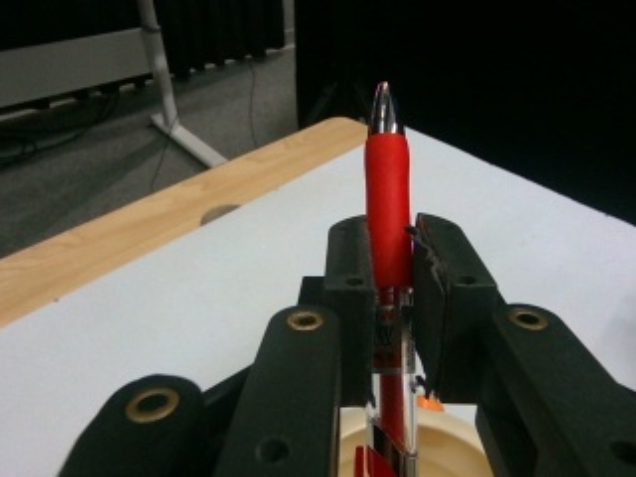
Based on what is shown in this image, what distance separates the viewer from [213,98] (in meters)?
2.08

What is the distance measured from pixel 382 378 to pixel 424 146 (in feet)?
1.43

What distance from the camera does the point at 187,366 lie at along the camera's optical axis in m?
0.27

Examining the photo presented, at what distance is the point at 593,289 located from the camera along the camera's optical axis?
0.32 metres

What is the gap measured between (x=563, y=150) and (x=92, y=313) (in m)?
0.75

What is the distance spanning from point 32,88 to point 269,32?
4.486ft

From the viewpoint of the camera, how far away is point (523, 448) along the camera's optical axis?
6.0 cm

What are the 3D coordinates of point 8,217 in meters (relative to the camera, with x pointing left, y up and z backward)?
(0.949, 0.064, -1.396)

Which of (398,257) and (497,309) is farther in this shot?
(398,257)

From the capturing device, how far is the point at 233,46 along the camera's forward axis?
2.34 meters

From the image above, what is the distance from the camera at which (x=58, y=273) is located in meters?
0.36

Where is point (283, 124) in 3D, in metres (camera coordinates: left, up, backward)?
(0.149, 0.502, -1.915)

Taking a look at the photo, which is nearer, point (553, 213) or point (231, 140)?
point (553, 213)

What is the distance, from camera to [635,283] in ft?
1.08

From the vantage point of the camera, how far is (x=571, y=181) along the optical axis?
2.386 ft

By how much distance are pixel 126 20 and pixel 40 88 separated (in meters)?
0.37

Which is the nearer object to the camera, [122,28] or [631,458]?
[631,458]

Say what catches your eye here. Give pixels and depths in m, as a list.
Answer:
- red pen (386,213): 0.098 m
